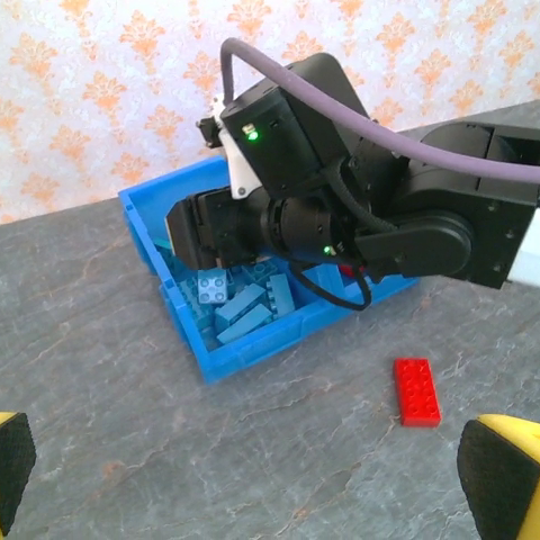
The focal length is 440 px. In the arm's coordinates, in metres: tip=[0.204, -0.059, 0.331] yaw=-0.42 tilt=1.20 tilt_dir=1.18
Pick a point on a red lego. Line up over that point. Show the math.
Red lego: pixel (420, 411)
Going straight down, the gripper lands: below the image
Offset right in the image ~ 0.132 m
Offset up in the image ~ 0.142 m
Image right, in the arm's axes = (cos(yaw), sin(yaw)) = (cos(-0.42), sin(-0.42)) = (0.913, -0.408)
Image up, in the arm's axes = (-sin(yaw), cos(yaw)) = (0.408, 0.913)
Move = offset right * image right + offset up * image up = 0.132 * (0.913, -0.408) + 0.142 * (0.408, 0.913) = (0.178, 0.076) m
New position = tip + move = (0.204, -0.059) + (0.178, 0.076) = (0.382, 0.017) m
Distance to move = sqrt(0.178**2 + 0.076**2) = 0.194 m
Lined up before moving (within 0.02 m)? 0.194 >= 0.02, so no
